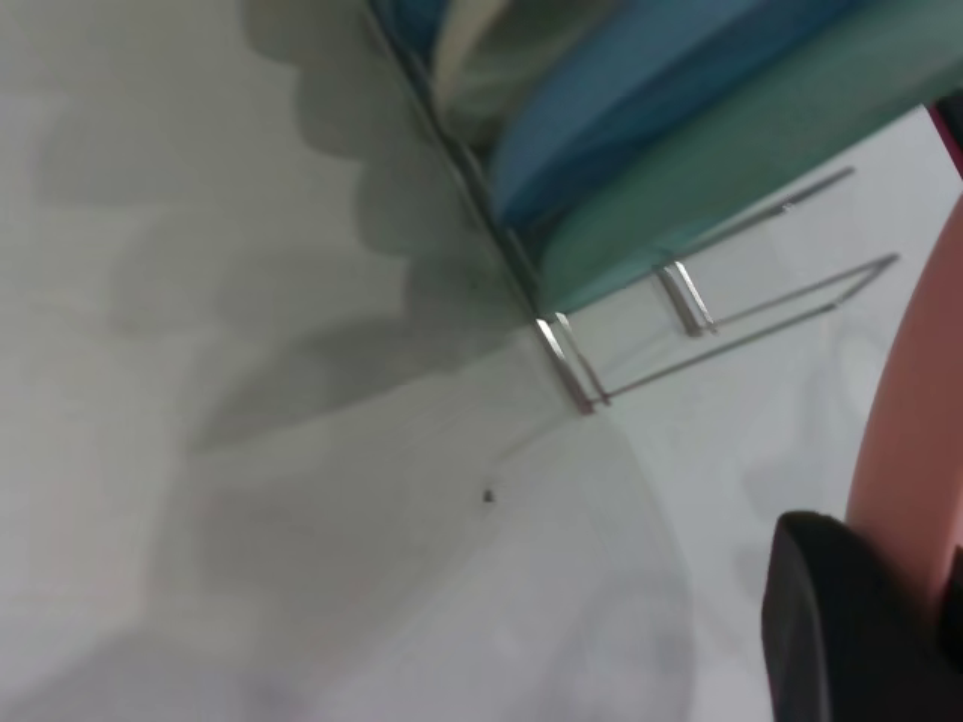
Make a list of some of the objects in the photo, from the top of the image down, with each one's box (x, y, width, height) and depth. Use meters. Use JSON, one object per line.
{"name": "blue plate", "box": [492, 0, 381, 229], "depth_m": 0.223}
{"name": "green plate", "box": [540, 0, 423, 311], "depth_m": 0.205}
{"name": "metal wire dish rack", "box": [363, 2, 537, 413], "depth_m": 0.354}

